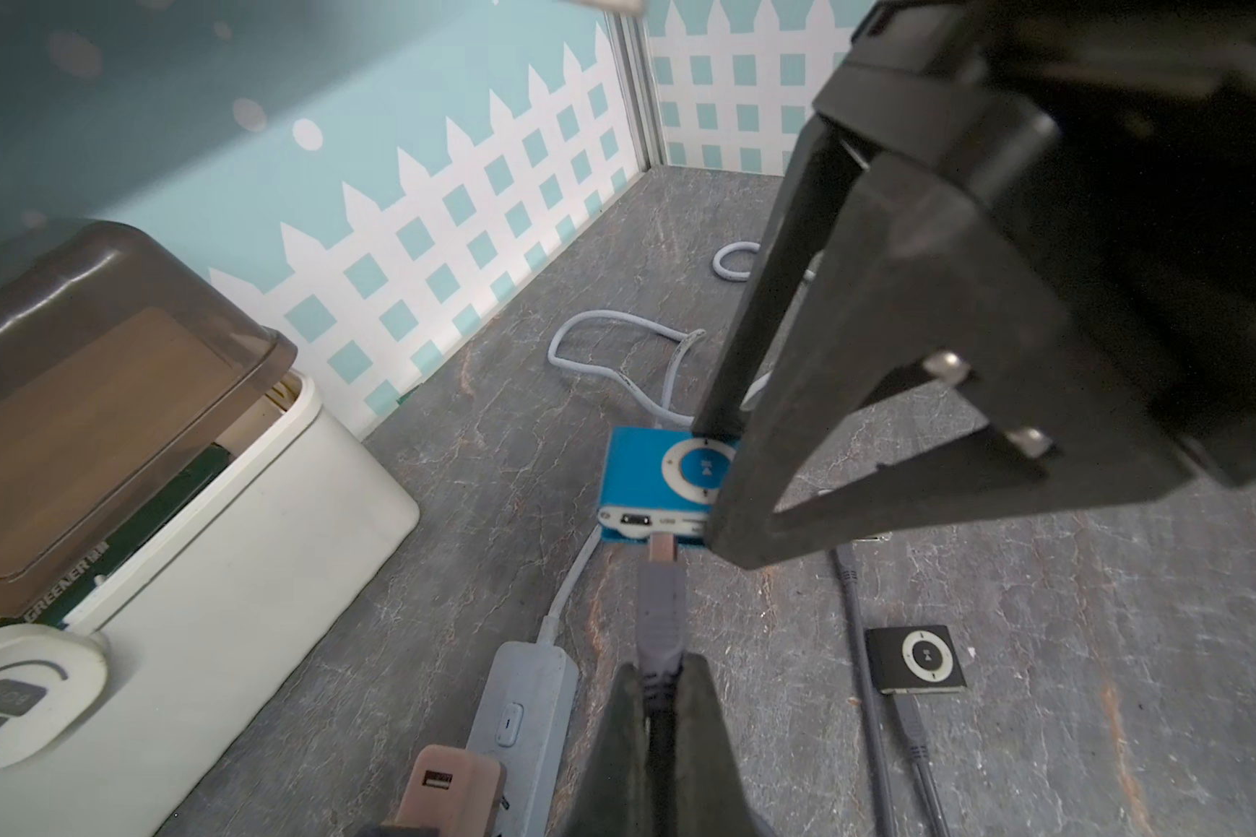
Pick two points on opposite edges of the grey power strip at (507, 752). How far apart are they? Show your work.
True size: about 4.8 cm
Endpoints: (466, 743), (559, 764)
Apparent size = sqrt((559 - 466)^2 + (764 - 743)^2) = 95 px
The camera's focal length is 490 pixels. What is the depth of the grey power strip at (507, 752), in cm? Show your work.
Depth = focal length * true size / apparent size = 490 * 4.8 / 95 = 24.8 cm
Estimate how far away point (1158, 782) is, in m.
0.21
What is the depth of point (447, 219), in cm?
50.7
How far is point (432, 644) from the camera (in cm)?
31.5
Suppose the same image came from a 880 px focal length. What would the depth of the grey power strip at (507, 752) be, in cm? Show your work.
Depth = focal length * true size / apparent size = 880 * 4.8 / 95 = 44.5 cm
